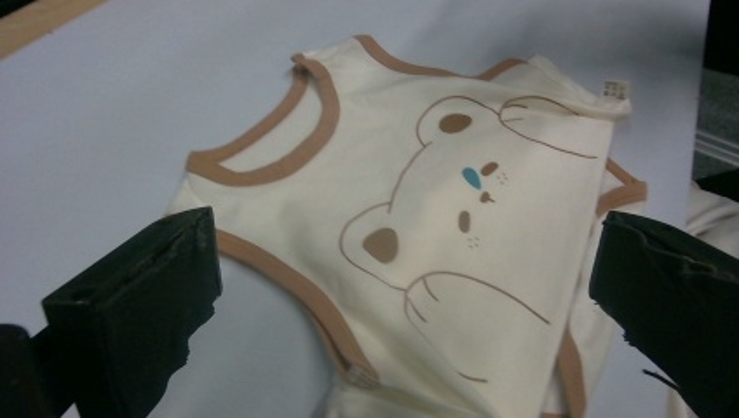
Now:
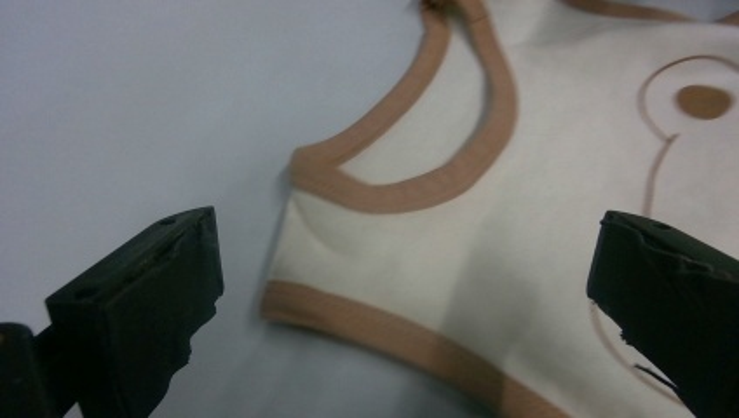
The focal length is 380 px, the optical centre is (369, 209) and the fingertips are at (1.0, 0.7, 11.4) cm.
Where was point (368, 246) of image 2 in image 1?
[224, 201]
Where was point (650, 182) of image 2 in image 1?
[406, 169]
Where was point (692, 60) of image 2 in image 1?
[453, 98]
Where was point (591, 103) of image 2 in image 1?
[384, 125]
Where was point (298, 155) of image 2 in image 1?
[193, 155]
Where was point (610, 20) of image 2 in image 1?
[409, 76]
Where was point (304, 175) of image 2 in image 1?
[195, 165]
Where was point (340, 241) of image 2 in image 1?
[210, 199]
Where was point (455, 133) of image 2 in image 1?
[293, 143]
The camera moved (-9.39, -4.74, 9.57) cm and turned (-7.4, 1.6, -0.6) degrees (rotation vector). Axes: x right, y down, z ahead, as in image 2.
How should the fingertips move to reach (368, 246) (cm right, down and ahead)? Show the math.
Match in image 1: (224, 201)
Lens distortion: small
Without the rotation = (224, 201) rotated by (7.4, -1.6, 0.6) degrees = (210, 149)
Parallax in x = 210 - 368 = -158 px
Pixels from centre = 210 - 369 = -159 px
Depth = (focal length * move right - pixels from centre * move ahead) / parallax = (380 * (-9.39) - (-159) * 9.57) / (-158) = (-3568.2 - (-1521.63)) / (-158) = -2046.57 / (-158) = 13.0 cm
Right of the camera = (x - centre x) * depth / focal length = (368 - 369) * 13.0 / 380 = 0.0 cm
Down from the camera = (y - centre y) * depth / focal length = (246 - 209) * 13.0 / 380 = 1.3 cm
From the fingertips = (right, down, depth) - fingertips = (0.0, 1.3, 13.0) - (1.0, 0.7, 11.4) = (-1.0, 0.6, 1.6) cm
Is that point where the fingertips would close? maybe
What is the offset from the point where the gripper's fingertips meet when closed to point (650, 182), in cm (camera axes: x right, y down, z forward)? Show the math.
Match in image 1: (406, 169)
Lens distortion: small
Without the rotation = (406, 169) rotated by (7.4, -1.6, 0.6) degrees = (397, 119)
Parallax in x = 397 - 650 = -253 px
Pixels from centre = 397 - 369 = 28 px
Depth = (focal length * move right - pixels from centre * move ahead) / parallax = (380 * (-9.39) - 28 * 9.57) / (-253) = (-3568.2 - 267.96) / (-253) = -3836.16 / (-253) = 15.2 cm
Right of the camera ≈ 11.4 cm
Down from the camera ≈ -1.1 cm
From the fingertips = (right, down, depth) - fingertips = (11.4, -1.1, 15.2) - (1.0, 0.7, 11.4) = (10.4, -1.8, 3.8) cm
Is that point where the fingertips would close? no
